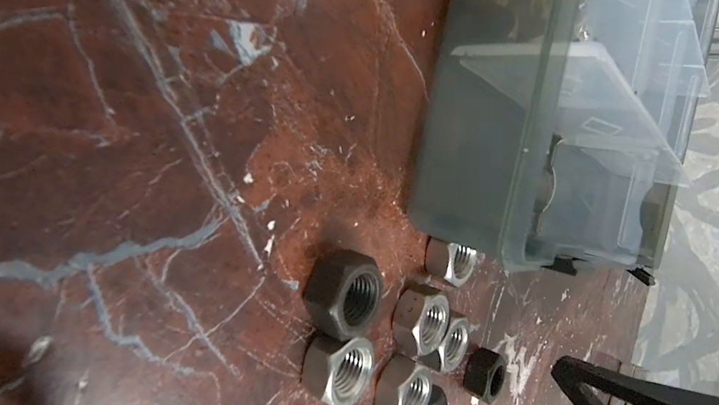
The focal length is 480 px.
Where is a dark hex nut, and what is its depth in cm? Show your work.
Position in the image: (344, 290)
Endpoints: (325, 333), (363, 254)
Span in pixels = sqrt((363 - 325)**2 + (333 - 254)**2) = 88 px
Physical span ~ 2.6 cm
Distance from the camera = focal length * physical span / span in pixels = 480 * 2.6 / 88 = 14.2 cm
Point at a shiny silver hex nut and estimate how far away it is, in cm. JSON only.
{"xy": [405, 383], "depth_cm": 19.2}
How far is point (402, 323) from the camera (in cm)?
19.4
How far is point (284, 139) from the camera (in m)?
0.137
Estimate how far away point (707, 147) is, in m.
0.726
